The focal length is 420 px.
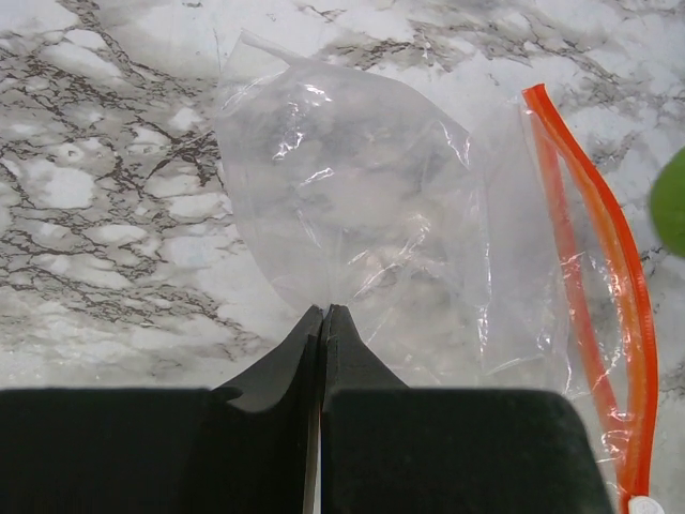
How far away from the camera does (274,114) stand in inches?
9.83

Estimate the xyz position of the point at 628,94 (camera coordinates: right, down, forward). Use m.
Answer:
(0.266, -0.158, 0.391)

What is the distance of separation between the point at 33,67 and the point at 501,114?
0.978 feet

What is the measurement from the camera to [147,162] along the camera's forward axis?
21.7 centimetres

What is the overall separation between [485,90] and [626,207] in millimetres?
167

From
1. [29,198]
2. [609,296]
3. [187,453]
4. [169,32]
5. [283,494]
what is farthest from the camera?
[609,296]

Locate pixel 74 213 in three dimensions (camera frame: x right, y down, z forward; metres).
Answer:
(-0.131, -0.024, 0.200)

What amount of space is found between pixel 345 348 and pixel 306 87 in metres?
0.206

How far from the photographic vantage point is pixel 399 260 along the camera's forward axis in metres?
0.265

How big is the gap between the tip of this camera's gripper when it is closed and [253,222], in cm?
10.6

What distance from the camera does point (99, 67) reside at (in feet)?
0.706

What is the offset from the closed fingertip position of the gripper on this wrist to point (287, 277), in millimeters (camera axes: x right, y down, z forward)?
(-26, -10, 89)

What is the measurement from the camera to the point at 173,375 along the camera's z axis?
205 millimetres

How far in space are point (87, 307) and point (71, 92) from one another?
4.28 inches

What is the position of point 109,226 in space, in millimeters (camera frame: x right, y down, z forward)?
(-117, -18, 205)

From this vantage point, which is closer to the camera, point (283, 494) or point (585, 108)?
point (283, 494)

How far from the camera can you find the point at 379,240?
26.4 cm

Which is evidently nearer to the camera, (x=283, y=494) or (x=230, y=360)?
(x=283, y=494)

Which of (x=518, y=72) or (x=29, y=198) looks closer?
(x=29, y=198)

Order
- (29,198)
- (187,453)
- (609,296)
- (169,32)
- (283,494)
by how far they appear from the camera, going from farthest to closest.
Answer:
(609,296) → (169,32) → (29,198) → (283,494) → (187,453)

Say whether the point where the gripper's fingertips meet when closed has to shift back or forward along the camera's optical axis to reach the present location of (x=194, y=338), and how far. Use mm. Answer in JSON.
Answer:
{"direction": "forward", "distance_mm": 62}

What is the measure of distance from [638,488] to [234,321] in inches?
8.34

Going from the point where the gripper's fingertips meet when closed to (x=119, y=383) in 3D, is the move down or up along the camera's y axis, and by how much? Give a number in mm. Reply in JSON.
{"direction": "down", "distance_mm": 38}

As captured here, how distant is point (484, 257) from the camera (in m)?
0.288

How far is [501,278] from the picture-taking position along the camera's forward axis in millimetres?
292

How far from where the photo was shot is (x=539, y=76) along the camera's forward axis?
13.67 inches

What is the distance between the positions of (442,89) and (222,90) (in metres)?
0.157
